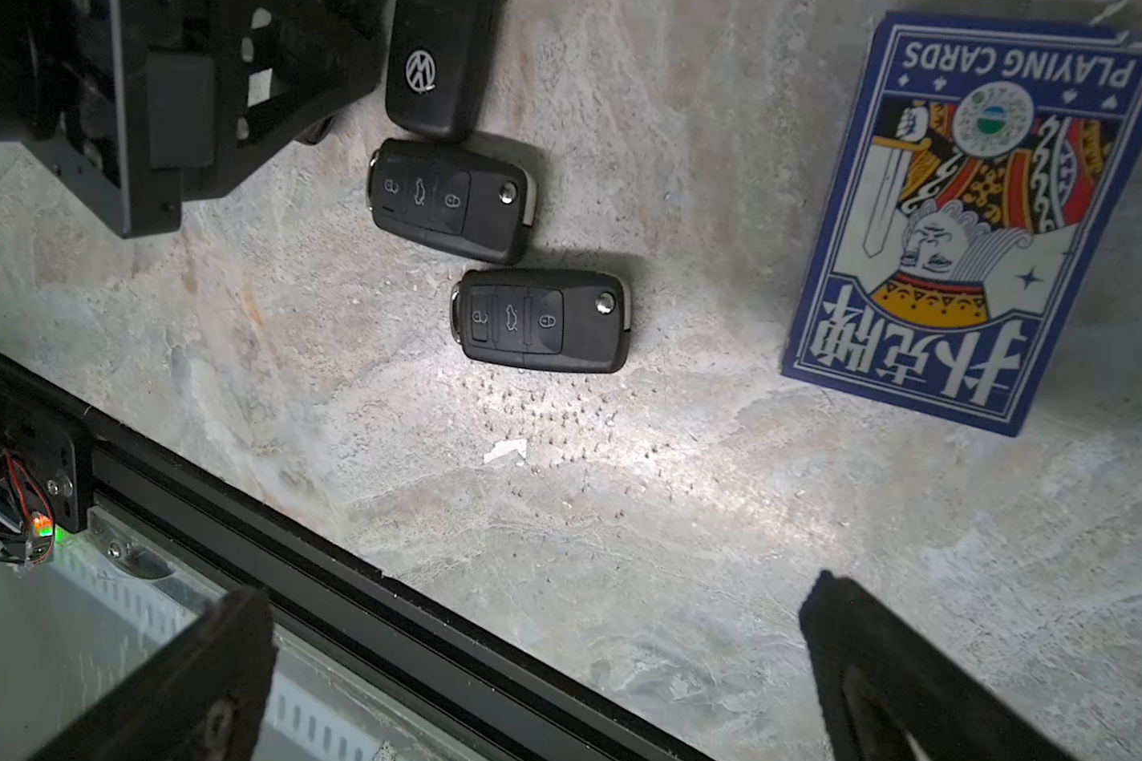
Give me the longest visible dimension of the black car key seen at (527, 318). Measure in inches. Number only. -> 2.6
